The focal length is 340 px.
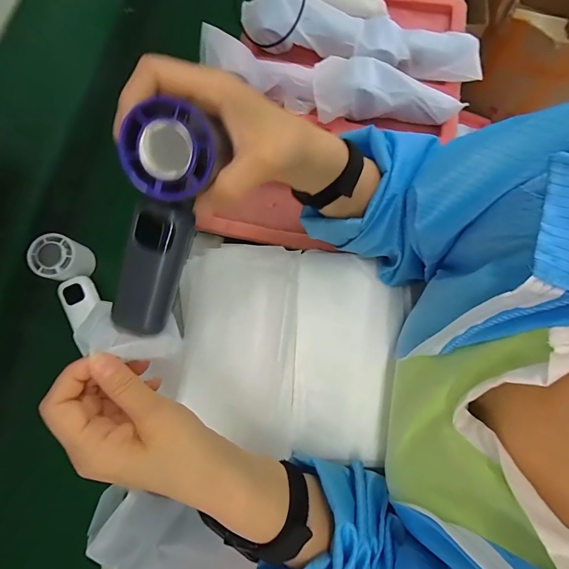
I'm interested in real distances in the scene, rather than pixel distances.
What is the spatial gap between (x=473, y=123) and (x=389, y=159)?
993mm

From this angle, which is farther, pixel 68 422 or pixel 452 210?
pixel 452 210

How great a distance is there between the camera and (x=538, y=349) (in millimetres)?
205

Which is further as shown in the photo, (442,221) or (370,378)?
(370,378)

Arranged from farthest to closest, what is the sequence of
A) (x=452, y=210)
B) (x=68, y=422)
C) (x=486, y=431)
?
(x=452, y=210) > (x=486, y=431) > (x=68, y=422)

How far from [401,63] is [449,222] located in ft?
1.12

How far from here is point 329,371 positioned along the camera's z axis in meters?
0.40

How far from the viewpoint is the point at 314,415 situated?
36.8 cm

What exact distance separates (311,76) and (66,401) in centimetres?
47.1

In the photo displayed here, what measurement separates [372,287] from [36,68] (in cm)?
81.6

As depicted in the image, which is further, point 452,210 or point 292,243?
point 292,243

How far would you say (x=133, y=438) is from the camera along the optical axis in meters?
0.21

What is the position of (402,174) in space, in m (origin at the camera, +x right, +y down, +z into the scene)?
(0.113, -0.106, 0.330)

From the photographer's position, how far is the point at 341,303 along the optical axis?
0.42m

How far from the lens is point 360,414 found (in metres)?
0.37

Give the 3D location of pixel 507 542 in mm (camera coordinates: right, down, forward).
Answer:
(123, 142, 189)

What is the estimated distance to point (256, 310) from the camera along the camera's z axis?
0.42m

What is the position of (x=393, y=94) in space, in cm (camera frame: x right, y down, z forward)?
(14.6, -25.5, 46.1)

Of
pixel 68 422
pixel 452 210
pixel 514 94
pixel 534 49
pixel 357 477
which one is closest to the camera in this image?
pixel 68 422

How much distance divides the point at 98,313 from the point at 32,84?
29.35 inches

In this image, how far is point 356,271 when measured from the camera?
1.386 feet

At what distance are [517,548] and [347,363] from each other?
0.23 meters

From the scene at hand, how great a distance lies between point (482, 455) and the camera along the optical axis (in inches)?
8.91
